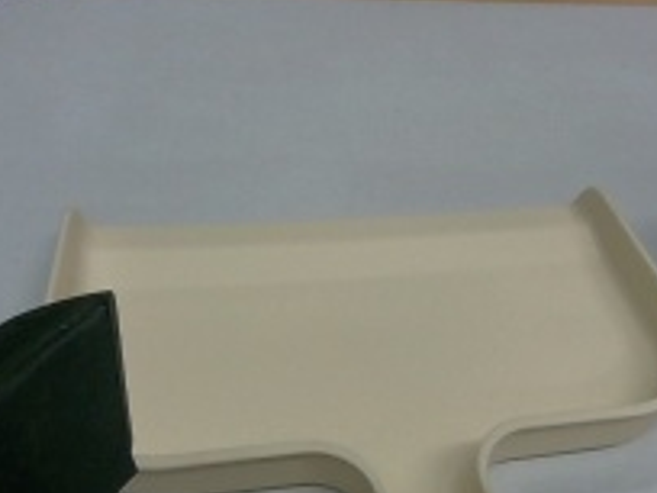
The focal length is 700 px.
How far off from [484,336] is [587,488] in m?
0.055

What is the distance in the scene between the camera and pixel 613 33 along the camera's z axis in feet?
1.261

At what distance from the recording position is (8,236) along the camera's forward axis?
9.41 inches

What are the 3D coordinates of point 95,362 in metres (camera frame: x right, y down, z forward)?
(-0.025, 0.013, 0.078)

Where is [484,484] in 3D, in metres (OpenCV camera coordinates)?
(0.036, 0.055, 0.157)

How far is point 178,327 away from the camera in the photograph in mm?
208

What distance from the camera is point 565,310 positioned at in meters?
0.216

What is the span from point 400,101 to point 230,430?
0.184 m

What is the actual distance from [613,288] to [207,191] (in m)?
0.145

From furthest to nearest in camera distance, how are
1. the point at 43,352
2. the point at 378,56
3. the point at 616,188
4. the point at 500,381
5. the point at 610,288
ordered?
1. the point at 378,56
2. the point at 616,188
3. the point at 610,288
4. the point at 500,381
5. the point at 43,352

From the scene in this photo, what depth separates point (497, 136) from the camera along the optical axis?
0.296m

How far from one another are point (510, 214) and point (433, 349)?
69 mm

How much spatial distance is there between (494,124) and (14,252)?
0.634 feet

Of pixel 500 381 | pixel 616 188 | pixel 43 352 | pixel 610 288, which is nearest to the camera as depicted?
pixel 43 352

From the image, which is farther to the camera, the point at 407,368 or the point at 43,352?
the point at 407,368

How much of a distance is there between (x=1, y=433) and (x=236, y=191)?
7.80 inches

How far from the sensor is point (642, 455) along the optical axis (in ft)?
0.573

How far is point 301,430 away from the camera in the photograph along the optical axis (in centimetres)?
18.0

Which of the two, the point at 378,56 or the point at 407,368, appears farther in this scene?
the point at 378,56

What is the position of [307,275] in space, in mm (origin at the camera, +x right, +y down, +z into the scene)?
(-6, 10, 226)

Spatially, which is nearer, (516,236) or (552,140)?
(516,236)

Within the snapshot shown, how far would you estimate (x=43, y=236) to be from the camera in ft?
0.786

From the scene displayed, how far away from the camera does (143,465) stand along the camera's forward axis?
15.5 centimetres
